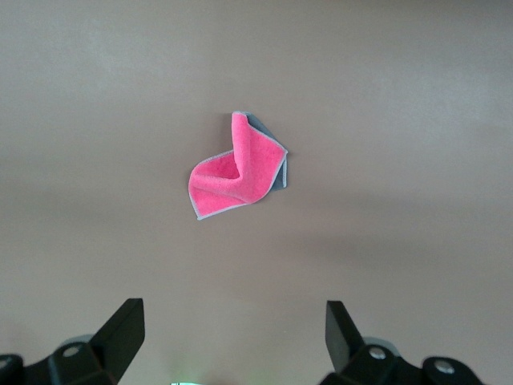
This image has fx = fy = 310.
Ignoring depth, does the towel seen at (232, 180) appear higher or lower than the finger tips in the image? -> The towel seen at (232, 180) is higher in the image.
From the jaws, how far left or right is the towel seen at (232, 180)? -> Best guess: 3.0 centimetres left.
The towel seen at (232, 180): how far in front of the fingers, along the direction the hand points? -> 38.5 centimetres forward.
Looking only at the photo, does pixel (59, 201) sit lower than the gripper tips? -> No.
